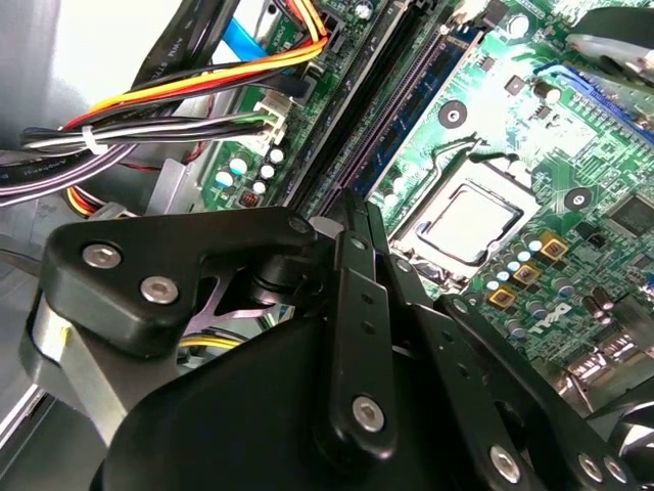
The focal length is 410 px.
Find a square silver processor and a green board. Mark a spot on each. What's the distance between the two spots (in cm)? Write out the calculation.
Square silver processor: pixel (482, 202), depth ≈ 18.8 cm
Green board: pixel (573, 148), depth ≈ 17.6 cm
Offset in the image plane ≈ 4.2 cm
Depth offset = 18.8 - 17.6 = 1.2 cm
Straight-line distance = sqrt(offset in the image plane^2 + depth offset^2) = sqrt(4.2^2 + 1.2^2) = 4.4 cm
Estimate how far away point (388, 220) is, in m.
0.200
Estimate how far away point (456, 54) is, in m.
0.153
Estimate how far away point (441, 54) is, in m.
0.154
